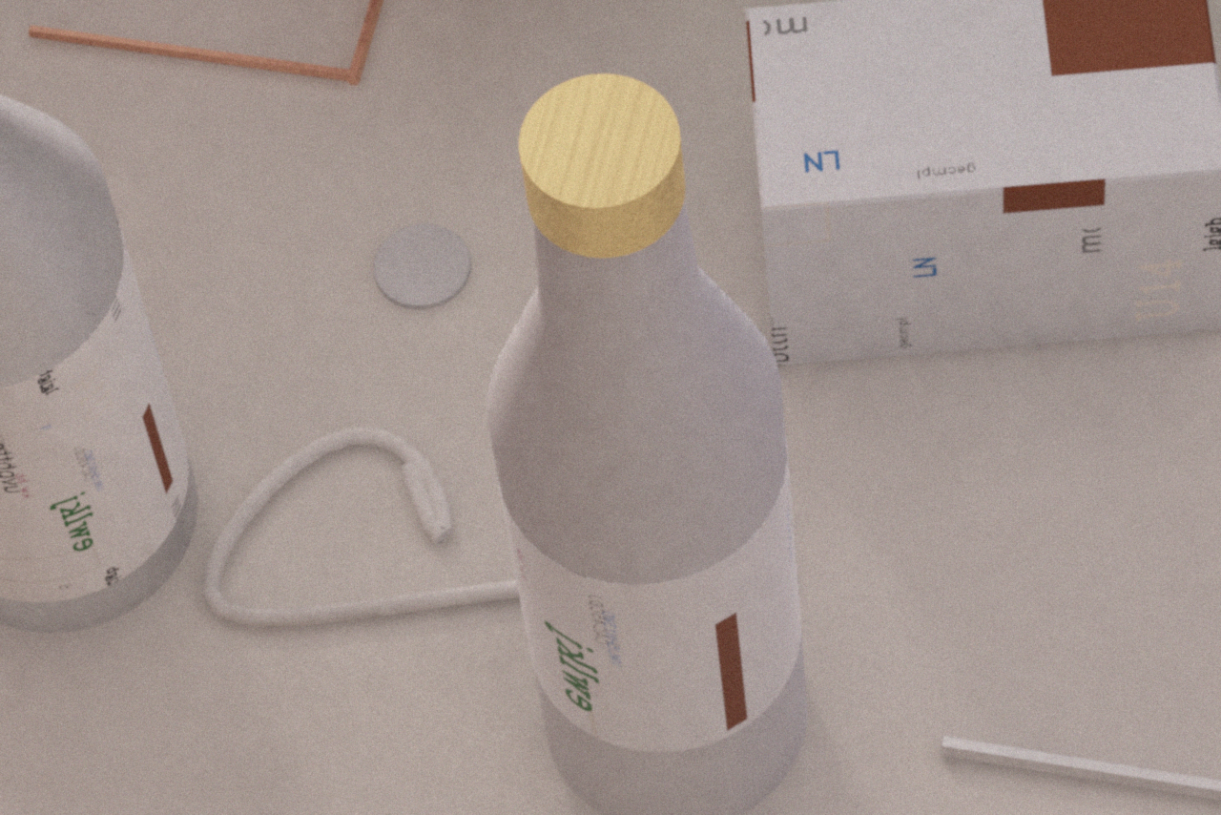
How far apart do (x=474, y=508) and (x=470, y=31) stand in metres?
0.137

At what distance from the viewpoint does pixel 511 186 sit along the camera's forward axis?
1.139 metres

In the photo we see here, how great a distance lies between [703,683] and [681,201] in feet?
0.492

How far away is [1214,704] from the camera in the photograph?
1052mm

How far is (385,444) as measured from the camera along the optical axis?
1100mm

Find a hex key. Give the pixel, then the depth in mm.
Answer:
[228, 57], 1162 mm

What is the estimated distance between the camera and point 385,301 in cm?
112.4

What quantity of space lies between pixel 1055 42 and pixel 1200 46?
0.108 feet

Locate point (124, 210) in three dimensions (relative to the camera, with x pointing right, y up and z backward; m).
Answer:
(-0.119, 0.048, -1.144)

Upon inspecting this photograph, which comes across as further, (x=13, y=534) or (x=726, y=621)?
(x=13, y=534)

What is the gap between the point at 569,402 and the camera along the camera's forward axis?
0.911 metres

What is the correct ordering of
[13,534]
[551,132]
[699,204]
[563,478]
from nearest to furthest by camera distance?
[551,132], [563,478], [13,534], [699,204]

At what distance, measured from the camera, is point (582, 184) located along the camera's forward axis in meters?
0.859

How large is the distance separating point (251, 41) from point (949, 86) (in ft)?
0.650

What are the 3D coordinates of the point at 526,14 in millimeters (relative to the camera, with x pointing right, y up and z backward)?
(-21, 98, -1165)

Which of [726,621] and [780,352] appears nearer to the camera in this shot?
[726,621]

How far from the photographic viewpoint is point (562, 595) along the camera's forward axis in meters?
0.962

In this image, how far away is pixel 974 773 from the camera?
1048 mm
